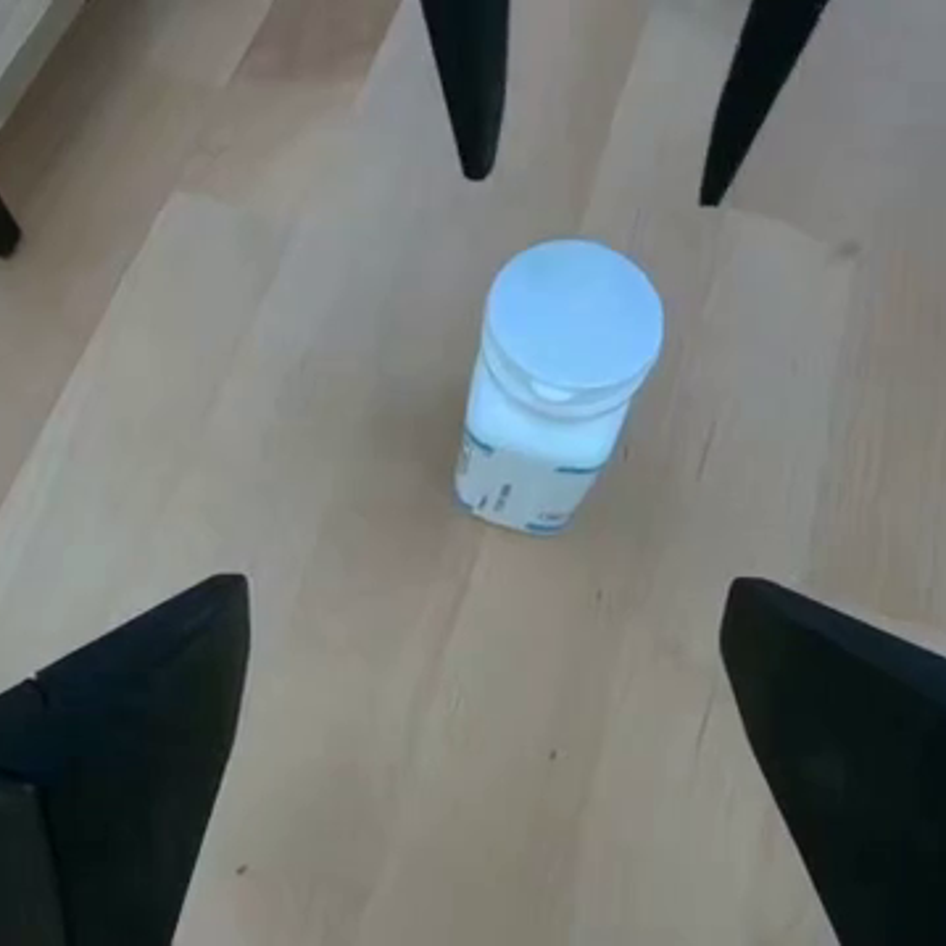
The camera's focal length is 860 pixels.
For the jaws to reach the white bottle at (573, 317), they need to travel 0.03 m to the right, 0.02 m up and 0.09 m forward.
